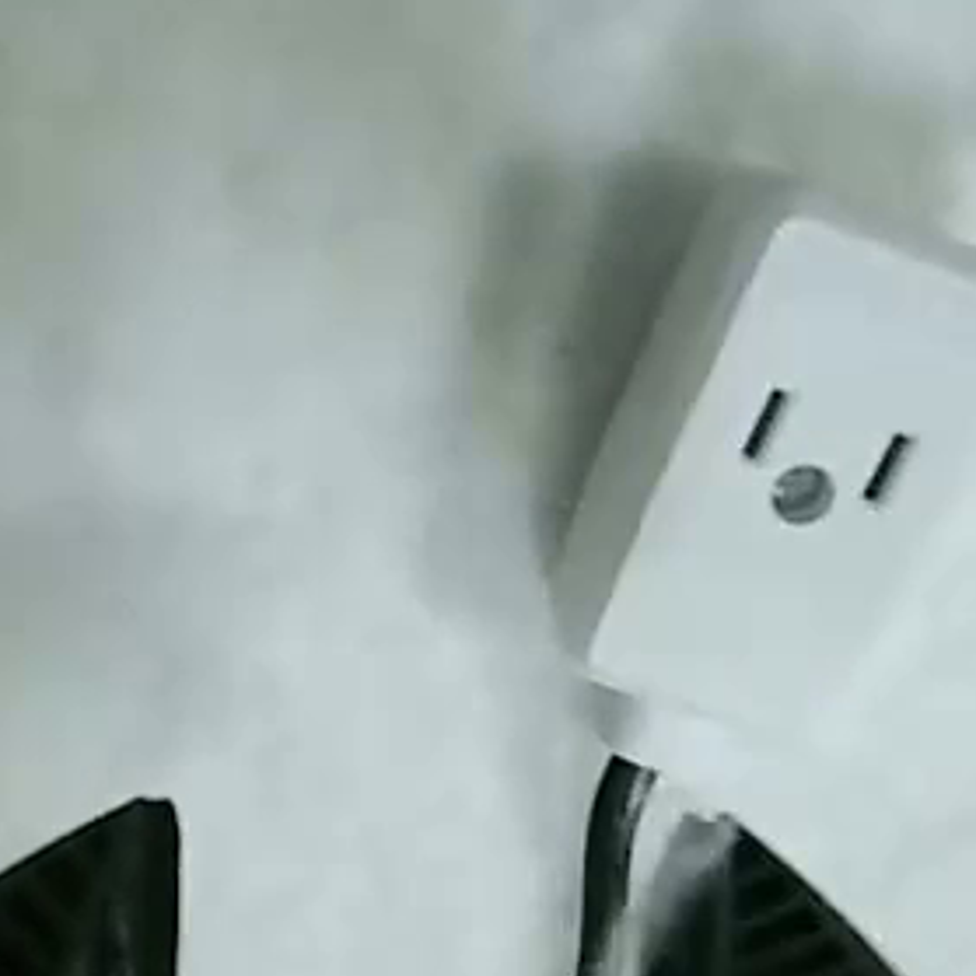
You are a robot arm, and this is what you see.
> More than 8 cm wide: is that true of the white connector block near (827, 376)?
No
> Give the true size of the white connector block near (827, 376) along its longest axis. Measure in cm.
6.1 cm
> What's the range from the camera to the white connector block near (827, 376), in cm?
14.6 cm
